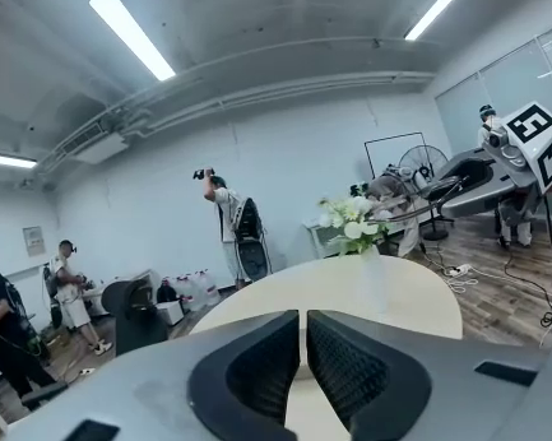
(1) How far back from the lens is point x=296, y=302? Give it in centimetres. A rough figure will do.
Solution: Roughly 74cm.
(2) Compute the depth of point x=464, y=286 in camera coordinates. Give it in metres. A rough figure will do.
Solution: Roughly 1.18m.
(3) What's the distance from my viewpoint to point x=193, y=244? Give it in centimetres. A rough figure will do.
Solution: Roughly 292cm.
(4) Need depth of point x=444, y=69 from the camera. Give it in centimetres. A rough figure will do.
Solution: Roughly 208cm.
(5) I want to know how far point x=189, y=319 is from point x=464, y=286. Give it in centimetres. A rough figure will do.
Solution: Roughly 320cm.
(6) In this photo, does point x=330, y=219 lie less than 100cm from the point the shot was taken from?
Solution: Yep.
